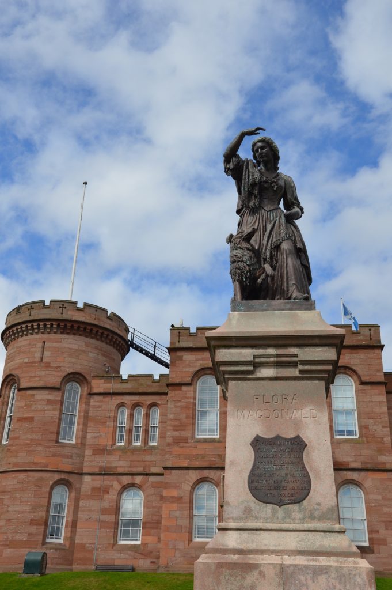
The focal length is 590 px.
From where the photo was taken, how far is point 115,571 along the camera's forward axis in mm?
26125

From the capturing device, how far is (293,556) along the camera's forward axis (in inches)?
206

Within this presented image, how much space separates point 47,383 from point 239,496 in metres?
25.0

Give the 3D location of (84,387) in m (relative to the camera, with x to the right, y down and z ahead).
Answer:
(-5.72, 4.75, 30.22)

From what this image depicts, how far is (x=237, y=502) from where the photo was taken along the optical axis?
573 cm

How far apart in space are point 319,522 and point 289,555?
0.46 meters

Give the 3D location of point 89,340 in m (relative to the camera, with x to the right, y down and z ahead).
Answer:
(-5.62, 2.41, 30.98)

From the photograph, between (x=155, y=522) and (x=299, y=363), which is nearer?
(x=299, y=363)

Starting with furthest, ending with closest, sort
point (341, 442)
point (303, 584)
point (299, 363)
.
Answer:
point (341, 442) → point (299, 363) → point (303, 584)

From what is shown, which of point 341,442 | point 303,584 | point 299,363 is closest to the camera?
point 303,584

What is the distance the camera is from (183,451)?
2630 cm

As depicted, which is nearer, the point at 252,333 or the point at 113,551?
the point at 252,333

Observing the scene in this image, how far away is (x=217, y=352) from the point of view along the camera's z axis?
6.31 m

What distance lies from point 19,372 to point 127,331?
642cm

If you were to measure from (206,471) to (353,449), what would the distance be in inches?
254

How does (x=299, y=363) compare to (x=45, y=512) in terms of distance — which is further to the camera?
(x=45, y=512)

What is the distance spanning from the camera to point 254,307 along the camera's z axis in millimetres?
6730

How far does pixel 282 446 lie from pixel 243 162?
378 cm

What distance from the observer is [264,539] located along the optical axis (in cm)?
543

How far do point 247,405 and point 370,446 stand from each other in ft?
69.3

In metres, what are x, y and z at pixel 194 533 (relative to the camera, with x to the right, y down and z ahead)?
(-0.07, 10.19, 25.08)

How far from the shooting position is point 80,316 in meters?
30.7

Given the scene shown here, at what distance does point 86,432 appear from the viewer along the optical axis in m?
29.4
